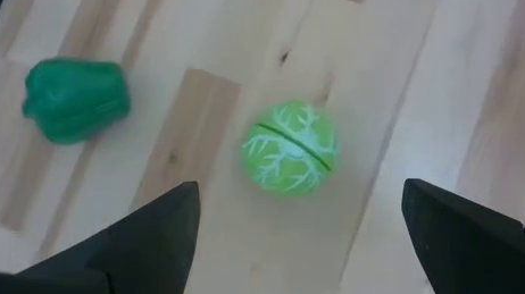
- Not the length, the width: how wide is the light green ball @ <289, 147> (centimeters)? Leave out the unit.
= 5
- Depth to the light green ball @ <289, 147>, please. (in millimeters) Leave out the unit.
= 179
